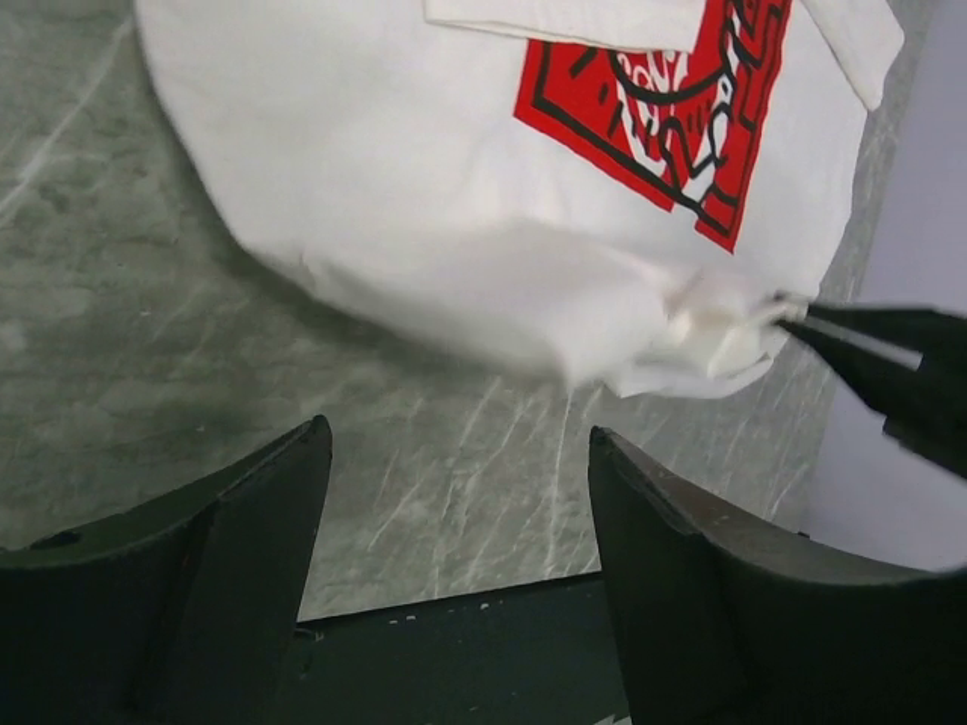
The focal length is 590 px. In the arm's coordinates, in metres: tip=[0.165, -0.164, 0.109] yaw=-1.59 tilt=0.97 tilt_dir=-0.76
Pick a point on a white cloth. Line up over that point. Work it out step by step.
White cloth: at (606, 23)
Where the gripper would land: (274, 367)
Error right in the picture ≈ 0.182 m
Error up in the picture ≈ 0.155 m
Picture right, in the arm's axes = (cos(yaw), sin(yaw)) = (cos(-1.59), sin(-1.59)) = (-0.019, -1.000)
Picture up, in the arm's axes = (-sin(yaw), cos(yaw)) = (1.000, -0.019)
Move = error right × picture right + error up × picture up = 0.182 × (-0.019, -1.000) + 0.155 × (1.000, -0.019) = (0.152, -0.185) m
Target = tip + move = (0.165, -0.164) + (0.152, -0.185) = (0.317, -0.349) m
Distance to move = √(0.152² + (-0.185)²) = 0.239 m
Lined up to begin with (within 0.02 m)? 0.239 ≥ 0.02, so no
